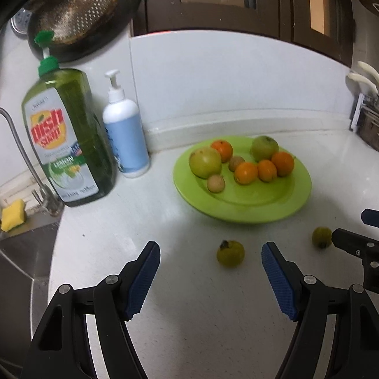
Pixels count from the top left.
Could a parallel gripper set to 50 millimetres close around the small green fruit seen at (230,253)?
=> Yes.
